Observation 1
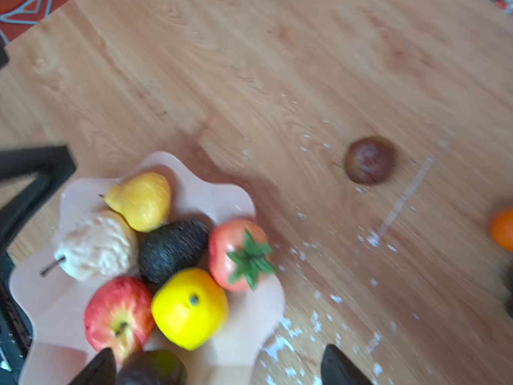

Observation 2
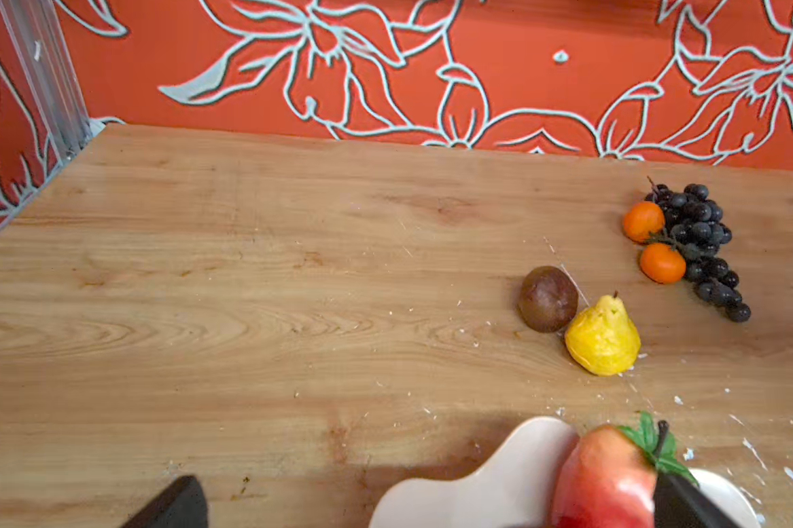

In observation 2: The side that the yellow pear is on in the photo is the right.
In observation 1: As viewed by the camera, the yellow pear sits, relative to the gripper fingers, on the left.
